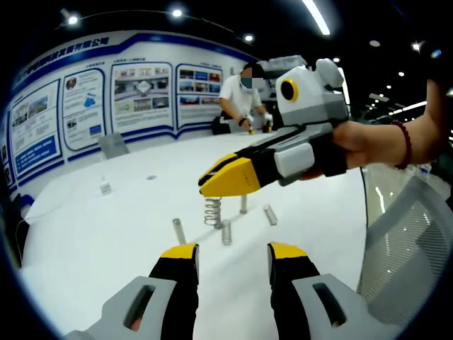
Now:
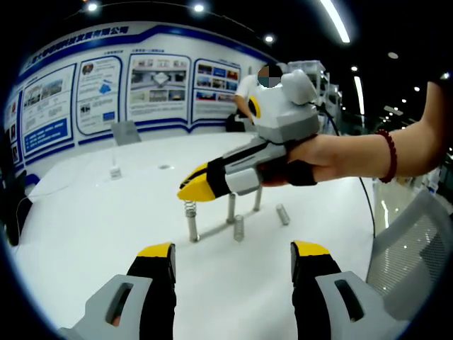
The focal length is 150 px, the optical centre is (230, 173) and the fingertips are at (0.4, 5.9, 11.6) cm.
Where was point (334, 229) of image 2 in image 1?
[324, 224]
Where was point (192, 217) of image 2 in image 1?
[178, 225]
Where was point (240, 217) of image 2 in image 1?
[227, 222]
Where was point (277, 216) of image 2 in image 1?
[264, 217]
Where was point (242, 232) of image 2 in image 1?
[229, 236]
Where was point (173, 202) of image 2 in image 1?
[163, 212]
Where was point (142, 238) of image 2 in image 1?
[137, 252]
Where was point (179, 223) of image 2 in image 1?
[168, 232]
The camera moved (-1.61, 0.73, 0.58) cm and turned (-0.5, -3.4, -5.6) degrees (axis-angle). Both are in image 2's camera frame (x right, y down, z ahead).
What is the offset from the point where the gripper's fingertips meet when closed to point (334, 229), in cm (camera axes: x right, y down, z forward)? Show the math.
In image 1: (324, 224)
Lens distortion: too large to triangulate
Estimated depth ≈ 23.4 cm
Right of the camera ≈ 21.0 cm
Down from the camera ≈ 11.2 cm
From the fingertips = (right, down, depth) − fingertips = (21.0, 11.2, 23.4) − (0.4, 5.9, 11.6) = (20.6, 5.3, 11.8) cm
Would the fingertips close on that exact spot? no
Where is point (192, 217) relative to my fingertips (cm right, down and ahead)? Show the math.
In image 1: (178, 225)
Lens distortion: small
Corrected for the turn = (178, 225) rotated by (0.5, 3.4, 5.6) degrees = (183, 218)
Shift in x = 183 − 192 = -9 px, too small to triangulate
Estimated depth ≈ 19.2 cm
Right of the camera ≈ -5.1 cm
Down from the camera ≈ 5.9 cm
From the fingertips = (right, down, depth) − fingertips = (-5.1, 5.9, 19.2) − (0.4, 5.9, 11.6) = (-5.5, 0.0, 7.6) cm
Would the fingertips close on that exact spot? no
